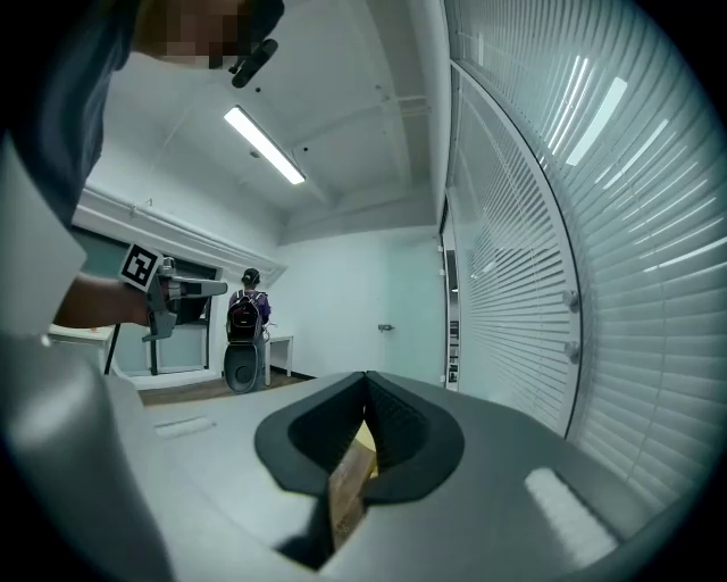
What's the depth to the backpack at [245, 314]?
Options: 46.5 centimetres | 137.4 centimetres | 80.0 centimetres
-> 137.4 centimetres
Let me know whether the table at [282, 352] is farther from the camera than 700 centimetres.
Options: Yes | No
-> No
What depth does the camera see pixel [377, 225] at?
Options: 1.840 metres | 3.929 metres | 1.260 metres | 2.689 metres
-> 2.689 metres
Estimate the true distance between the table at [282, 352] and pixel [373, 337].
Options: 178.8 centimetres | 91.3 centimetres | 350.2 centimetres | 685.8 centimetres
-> 178.8 centimetres
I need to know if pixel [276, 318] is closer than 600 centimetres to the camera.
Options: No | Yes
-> Yes
